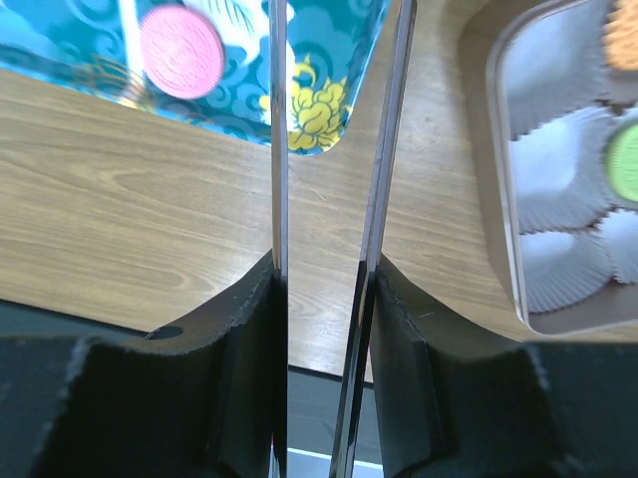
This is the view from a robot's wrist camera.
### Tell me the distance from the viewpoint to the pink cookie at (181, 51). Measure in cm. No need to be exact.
About 20 centimeters.

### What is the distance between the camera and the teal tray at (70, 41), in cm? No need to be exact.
Approximately 21 centimeters.

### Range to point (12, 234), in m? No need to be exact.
Roughly 0.28 meters from the viewpoint.

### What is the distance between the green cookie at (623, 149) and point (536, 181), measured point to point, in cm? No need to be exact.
I get 4 centimeters.

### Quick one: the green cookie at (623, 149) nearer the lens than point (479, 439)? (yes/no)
no

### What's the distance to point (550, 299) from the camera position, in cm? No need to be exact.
It's roughly 26 centimeters from the lens.

